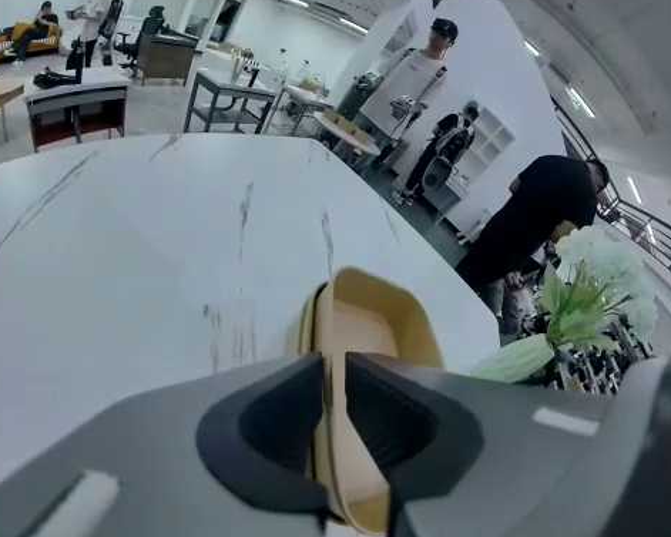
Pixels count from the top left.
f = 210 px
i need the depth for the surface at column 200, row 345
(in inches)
about 5.8 in

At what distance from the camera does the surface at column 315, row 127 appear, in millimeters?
about 2744 mm

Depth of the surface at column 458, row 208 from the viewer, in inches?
about 129.7 in

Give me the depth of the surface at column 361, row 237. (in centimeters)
about 35.8 cm

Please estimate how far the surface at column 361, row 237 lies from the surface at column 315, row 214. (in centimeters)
about 8.7 cm

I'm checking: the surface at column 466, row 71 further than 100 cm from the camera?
yes

